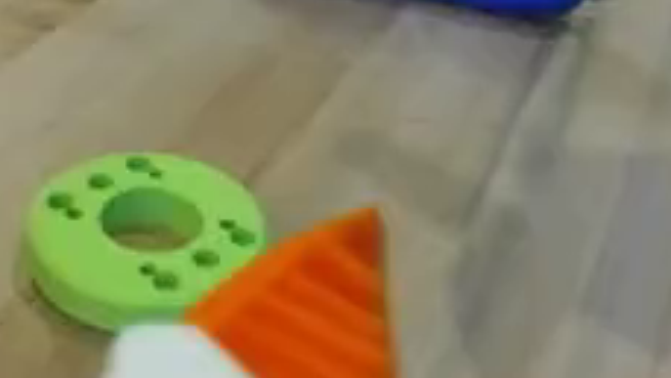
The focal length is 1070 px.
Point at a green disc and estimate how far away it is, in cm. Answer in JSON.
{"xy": [142, 215], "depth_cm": 42.0}
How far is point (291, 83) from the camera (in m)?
0.532
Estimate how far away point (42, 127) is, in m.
0.467
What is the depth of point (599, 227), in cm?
48.4
